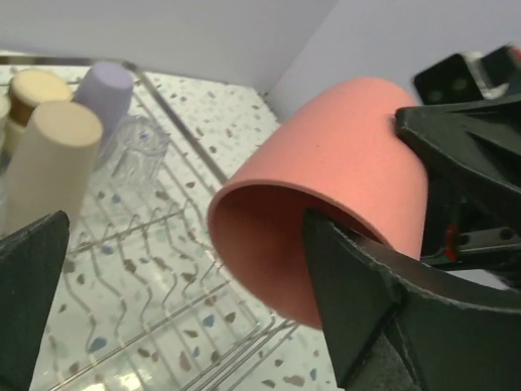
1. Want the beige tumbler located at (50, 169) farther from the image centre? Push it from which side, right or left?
right
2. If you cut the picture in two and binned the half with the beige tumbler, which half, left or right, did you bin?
left
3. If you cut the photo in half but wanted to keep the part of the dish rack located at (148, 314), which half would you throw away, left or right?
right
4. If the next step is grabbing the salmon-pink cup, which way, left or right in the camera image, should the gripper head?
right
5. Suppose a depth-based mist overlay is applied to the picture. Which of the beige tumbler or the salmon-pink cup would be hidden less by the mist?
the salmon-pink cup
